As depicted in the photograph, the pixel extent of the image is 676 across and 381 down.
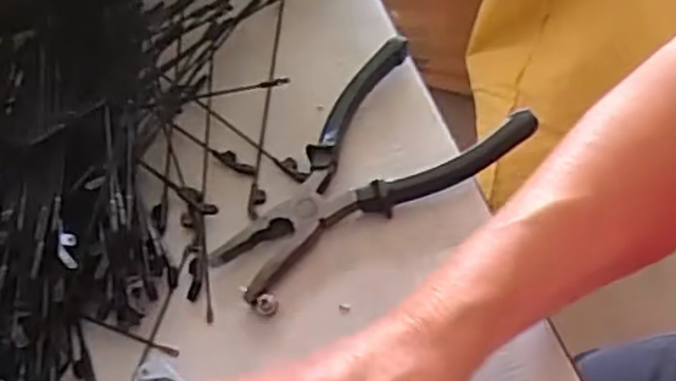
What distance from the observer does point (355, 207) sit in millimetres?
379

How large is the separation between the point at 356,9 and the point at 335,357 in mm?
296

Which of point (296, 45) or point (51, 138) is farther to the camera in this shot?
point (296, 45)

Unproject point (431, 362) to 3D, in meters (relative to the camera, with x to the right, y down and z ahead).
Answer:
(0.031, 0.057, 0.245)

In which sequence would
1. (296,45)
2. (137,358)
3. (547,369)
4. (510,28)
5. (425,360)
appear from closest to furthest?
(425,360), (547,369), (137,358), (296,45), (510,28)

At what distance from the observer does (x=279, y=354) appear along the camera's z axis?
347 millimetres

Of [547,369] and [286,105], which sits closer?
[547,369]

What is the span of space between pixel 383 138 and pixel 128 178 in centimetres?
14.1

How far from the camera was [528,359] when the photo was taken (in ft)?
1.063

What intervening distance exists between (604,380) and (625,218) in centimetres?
23.3

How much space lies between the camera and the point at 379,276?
14.30 inches

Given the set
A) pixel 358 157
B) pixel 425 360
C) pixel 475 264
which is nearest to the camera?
pixel 425 360

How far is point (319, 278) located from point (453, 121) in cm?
111.8

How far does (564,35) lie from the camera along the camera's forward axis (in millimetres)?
1096

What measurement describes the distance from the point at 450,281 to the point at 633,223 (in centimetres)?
9.0

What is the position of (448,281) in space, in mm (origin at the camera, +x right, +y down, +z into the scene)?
(40, 33, 265)

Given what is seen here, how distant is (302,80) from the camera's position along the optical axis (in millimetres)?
447

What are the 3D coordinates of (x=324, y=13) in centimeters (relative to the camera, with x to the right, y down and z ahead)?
(-0.9, -11.7, 49.1)

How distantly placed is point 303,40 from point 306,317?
0.193 meters

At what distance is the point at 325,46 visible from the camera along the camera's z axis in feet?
1.527

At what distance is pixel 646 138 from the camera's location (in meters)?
0.313

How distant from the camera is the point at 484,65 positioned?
1.240 meters
